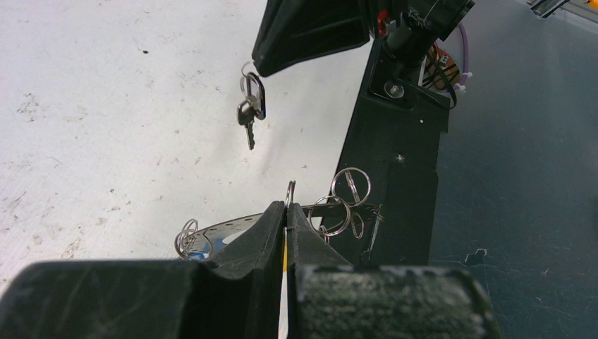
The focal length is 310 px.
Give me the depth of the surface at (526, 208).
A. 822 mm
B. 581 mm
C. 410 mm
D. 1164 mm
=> C. 410 mm
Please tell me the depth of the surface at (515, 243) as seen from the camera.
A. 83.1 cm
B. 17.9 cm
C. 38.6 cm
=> C. 38.6 cm
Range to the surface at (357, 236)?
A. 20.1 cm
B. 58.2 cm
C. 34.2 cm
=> C. 34.2 cm
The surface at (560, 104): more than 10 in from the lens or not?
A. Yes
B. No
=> A. Yes
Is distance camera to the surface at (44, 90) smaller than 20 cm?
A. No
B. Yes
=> A. No
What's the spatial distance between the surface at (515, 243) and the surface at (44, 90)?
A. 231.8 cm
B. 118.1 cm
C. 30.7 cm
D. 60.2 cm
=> D. 60.2 cm
